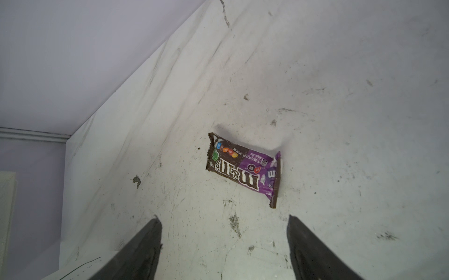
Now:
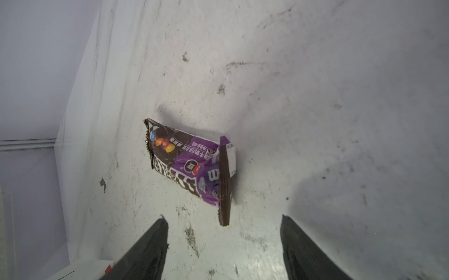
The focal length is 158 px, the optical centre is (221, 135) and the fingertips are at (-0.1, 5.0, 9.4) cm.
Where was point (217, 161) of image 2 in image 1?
[274, 166]
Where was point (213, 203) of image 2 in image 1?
[267, 192]
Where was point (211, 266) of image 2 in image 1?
[251, 243]
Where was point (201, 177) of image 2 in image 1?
[263, 174]
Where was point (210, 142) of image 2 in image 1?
[264, 154]
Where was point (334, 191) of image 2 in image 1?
[344, 189]
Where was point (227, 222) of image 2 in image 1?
[275, 206]
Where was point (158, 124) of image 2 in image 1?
[221, 138]
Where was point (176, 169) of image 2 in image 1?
[242, 168]
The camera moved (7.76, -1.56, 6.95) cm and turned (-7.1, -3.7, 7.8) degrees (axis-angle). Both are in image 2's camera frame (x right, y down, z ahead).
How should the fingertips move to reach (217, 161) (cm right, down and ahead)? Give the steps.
Same point in image 1: (274, 166)
Lens distortion: small
Corrected for the turn = (274, 166) rotated by (7.1, 3.7, -7.8) degrees = (287, 138)
Parallax in x = 287 - 217 = 70 px
Pixels from centre = 287 - 221 = 66 px
Depth = (focal length * move right - pixels from centre * move ahead) / parallax = (158 * 7.76 - 66 * 6.95) / 70 = (1226.08 - 458.7) / 70 = 767.38 / 70 = 11.0 cm
Right of the camera = (x - centre x) * depth / focal length = (217 - 221) * 11.0 / 158 = -0.3 cm
Down from the camera = (y - centre y) * depth / focal length = (161 - 135) * 11.0 / 158 = 1.8 cm
From the fingertips = (right, down, depth) - fingertips = (-0.3, 1.8, 11.0) - (-0.1, 5.0, 9.4) = (-0.2, -3.2, 1.6) cm
Is that point where the fingertips would close? no
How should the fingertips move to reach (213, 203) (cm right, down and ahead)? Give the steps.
Same point in image 1: (267, 192)
Lens distortion: small
Corrected for the turn = (267, 192) rotated by (7.1, 3.7, -7.8) degrees = (282, 164)
Parallax in x = 282 - 213 = 69 px
Pixels from centre = 282 - 221 = 61 px
Depth = (focal length * move right - pixels from centre * move ahead) / parallax = (158 * 7.76 - 61 * 6.95) / 69 = (1226.08 - 423.95) / 69 = 802.13 / 69 = 11.6 cm
Right of the camera: about -0.6 cm
Down from the camera: about 4.8 cm
From the fingertips = (right, down, depth) - fingertips = (-0.6, 4.8, 11.6) - (-0.1, 5.0, 9.4) = (-0.5, -0.2, 2.2) cm
Is that point where the fingertips would close? no
